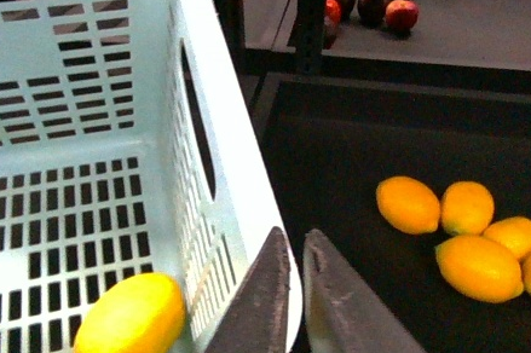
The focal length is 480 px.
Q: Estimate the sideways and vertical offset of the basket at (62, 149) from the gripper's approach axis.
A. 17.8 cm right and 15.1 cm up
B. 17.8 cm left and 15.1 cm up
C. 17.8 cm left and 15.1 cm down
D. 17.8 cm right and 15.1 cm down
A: C. 17.8 cm left and 15.1 cm down
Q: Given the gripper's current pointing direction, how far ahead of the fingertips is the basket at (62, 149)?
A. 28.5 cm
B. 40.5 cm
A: A. 28.5 cm
